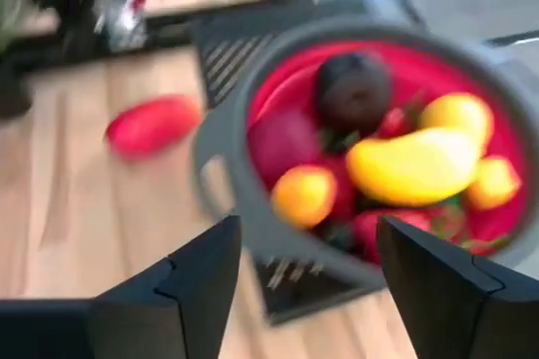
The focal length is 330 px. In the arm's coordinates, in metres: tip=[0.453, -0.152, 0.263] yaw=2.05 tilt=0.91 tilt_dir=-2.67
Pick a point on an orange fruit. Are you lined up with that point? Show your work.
Orange fruit: at (304, 188)
Where the gripper would land if lowered straight down: (297, 306)
Offset right in the image ≈ 0.001 m
Offset up in the image ≈ 0.040 m
Image right, in the arm's axes = (cos(yaw), sin(yaw)) = (cos(2.05), sin(2.05)) = (-0.461, 0.887)
Image up, in the arm's axes = (-sin(yaw), cos(yaw)) = (-0.887, -0.461)
Move = offset right * image right + offset up * image up = 0.001 * (-0.461, 0.887) + 0.040 * (-0.887, -0.461) = (-0.036, -0.018) m
New position = tip + move = (0.453, -0.152) + (-0.036, -0.018) = (0.417, -0.170) m
Length of the move = sqrt((-0.036)^2 + (-0.018)^2) = 0.040 m
Lined up (within 0.02 m)? 0.040 >= 0.02, so no
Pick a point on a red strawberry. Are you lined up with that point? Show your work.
Red strawberry: at (157, 123)
Where the gripper would land if lowered straight down: (297, 306)
Offset right in the image ≈ -0.164 m
Offset up in the image ≈ 0.222 m
Image right, in the arm's axes = (cos(yaw), sin(yaw)) = (cos(2.05), sin(2.05)) = (-0.461, 0.887)
Image up, in the arm's axes = (-sin(yaw), cos(yaw)) = (-0.887, -0.461)
Move = offset right * image right + offset up * image up = -0.164 * (-0.461, 0.887) + 0.222 * (-0.887, -0.461) = (-0.121, -0.248) m
New position = tip + move = (0.453, -0.152) + (-0.121, -0.248) = (0.332, -0.400) m
Length of the move = sqrt((-0.121)^2 + (-0.248)^2) = 0.276 m
Lined up (within 0.02 m)? 0.276 >= 0.02, so no
